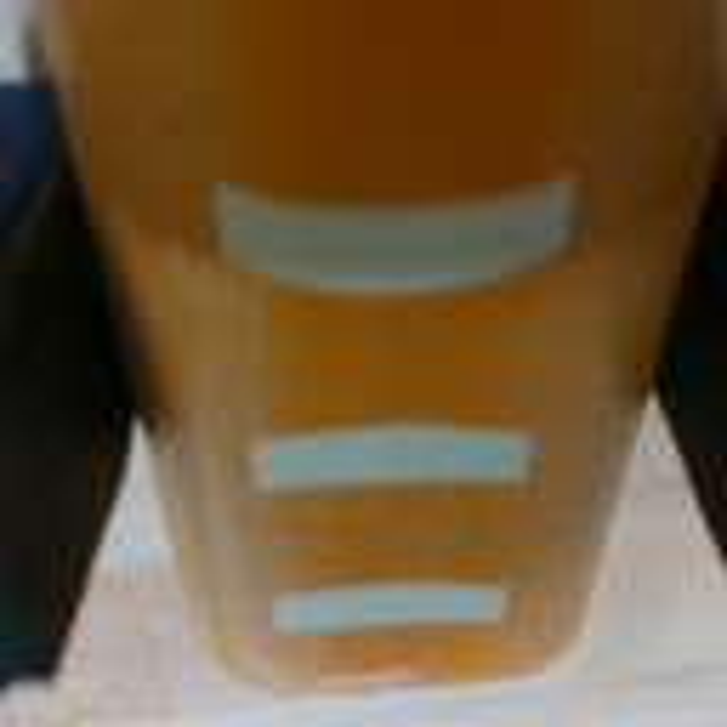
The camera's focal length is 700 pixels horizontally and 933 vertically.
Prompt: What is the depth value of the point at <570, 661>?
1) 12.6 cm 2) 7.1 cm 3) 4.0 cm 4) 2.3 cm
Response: 1

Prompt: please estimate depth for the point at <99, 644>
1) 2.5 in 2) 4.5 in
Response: 2

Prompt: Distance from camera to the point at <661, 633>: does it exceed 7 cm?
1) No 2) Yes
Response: 2

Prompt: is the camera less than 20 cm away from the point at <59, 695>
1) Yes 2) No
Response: 1

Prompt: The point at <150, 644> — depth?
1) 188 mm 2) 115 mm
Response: 2

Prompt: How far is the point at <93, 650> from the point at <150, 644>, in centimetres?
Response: 0.9 cm

